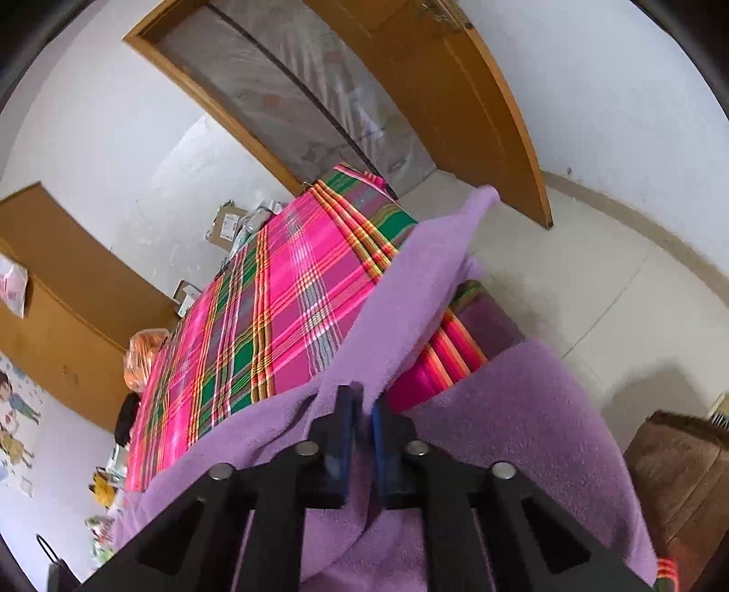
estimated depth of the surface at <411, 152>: 156 centimetres
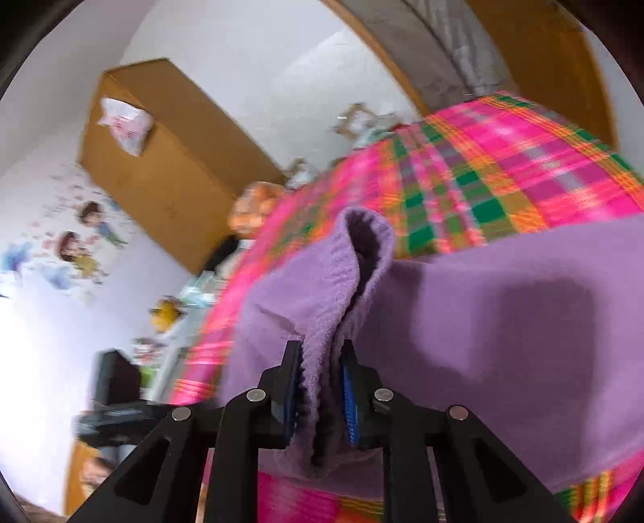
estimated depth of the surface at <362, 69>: 96 centimetres
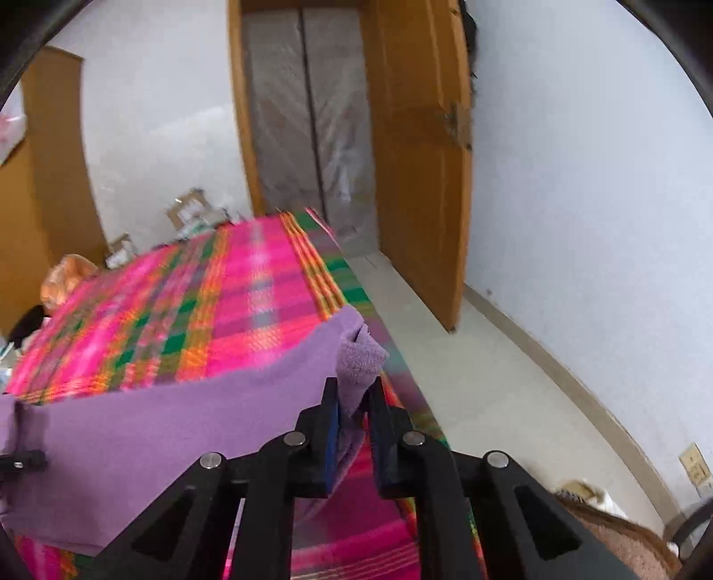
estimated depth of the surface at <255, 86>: 120 centimetres
